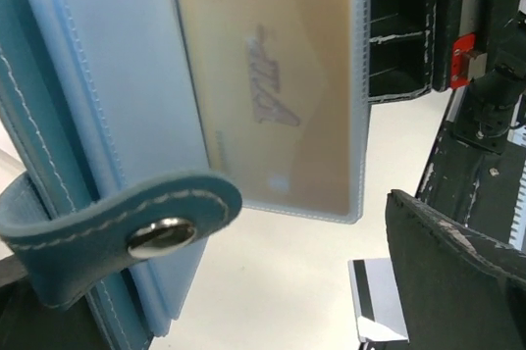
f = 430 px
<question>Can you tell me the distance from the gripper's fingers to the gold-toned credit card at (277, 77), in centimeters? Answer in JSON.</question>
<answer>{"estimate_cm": 5}</answer>
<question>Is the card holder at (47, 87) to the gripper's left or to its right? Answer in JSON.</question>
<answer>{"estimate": "left"}</answer>
